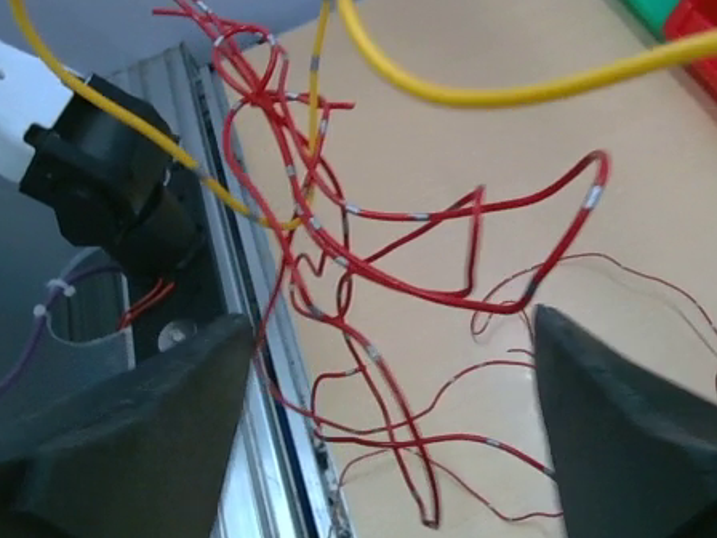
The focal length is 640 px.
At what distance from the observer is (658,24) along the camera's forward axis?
1.515 feet

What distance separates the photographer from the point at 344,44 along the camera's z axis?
61.1 centimetres

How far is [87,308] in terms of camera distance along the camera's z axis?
20.04 inches

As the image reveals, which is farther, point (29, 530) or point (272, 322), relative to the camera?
point (272, 322)

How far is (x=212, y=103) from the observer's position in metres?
0.62

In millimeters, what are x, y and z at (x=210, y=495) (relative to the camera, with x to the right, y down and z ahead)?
(-26, 41, 117)

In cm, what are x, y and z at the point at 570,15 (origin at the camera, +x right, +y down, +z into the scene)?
(18.9, -22.6, 53.8)

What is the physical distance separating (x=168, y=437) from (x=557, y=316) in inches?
3.15

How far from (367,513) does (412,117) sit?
0.31 m

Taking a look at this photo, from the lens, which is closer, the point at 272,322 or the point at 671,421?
the point at 671,421

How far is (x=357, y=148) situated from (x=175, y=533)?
1.464ft

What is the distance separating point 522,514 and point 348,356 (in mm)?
146

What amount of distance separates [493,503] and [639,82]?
335mm

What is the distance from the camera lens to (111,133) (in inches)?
15.68

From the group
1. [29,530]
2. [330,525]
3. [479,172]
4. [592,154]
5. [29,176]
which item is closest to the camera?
[29,530]

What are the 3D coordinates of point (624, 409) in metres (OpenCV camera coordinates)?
(0.036, 0.019, 0.084)

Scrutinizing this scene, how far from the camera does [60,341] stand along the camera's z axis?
0.50 m

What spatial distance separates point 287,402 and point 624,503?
0.34m

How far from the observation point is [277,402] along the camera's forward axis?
41.4cm

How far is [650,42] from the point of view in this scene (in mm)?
491

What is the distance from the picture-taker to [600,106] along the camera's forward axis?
0.47 meters

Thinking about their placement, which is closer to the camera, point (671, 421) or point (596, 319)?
point (671, 421)

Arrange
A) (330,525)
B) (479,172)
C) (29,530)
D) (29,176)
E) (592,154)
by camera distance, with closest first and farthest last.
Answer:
(29,530) → (330,525) → (29,176) → (592,154) → (479,172)
